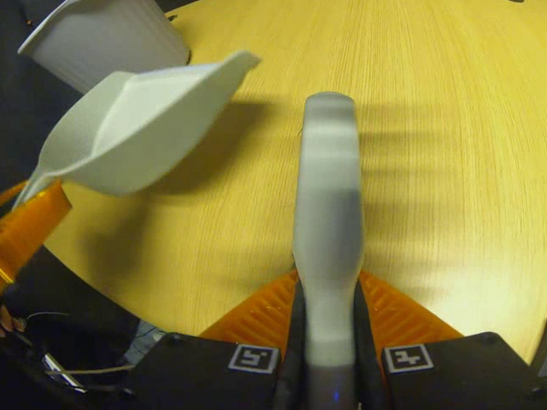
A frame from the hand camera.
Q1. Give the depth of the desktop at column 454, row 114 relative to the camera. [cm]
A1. 19.9 cm

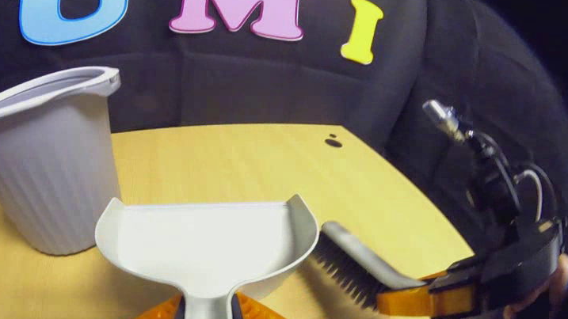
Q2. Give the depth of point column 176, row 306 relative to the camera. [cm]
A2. 9.7 cm

